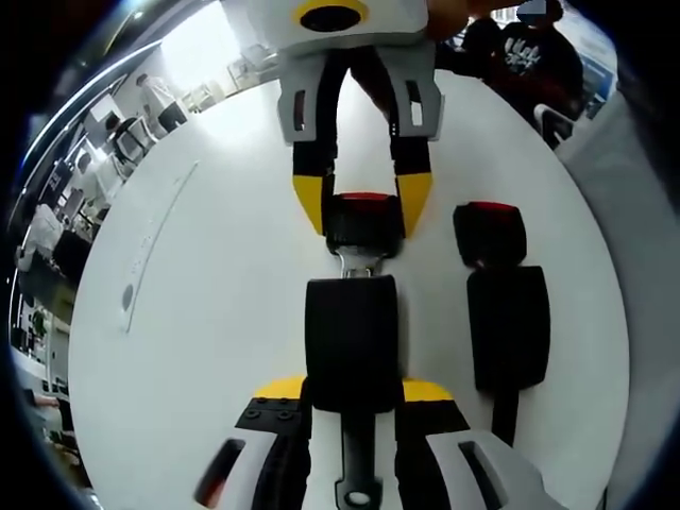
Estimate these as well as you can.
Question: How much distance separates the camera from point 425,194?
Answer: The camera sees point 425,194 at a depth of 0.128m.

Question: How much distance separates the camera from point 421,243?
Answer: The camera sees point 421,243 at a depth of 0.157m.

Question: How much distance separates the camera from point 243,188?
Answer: The camera sees point 243,188 at a depth of 0.220m.

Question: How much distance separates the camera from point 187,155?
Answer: The camera sees point 187,155 at a depth of 0.333m.

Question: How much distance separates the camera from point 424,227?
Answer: The camera sees point 424,227 at a depth of 0.163m.

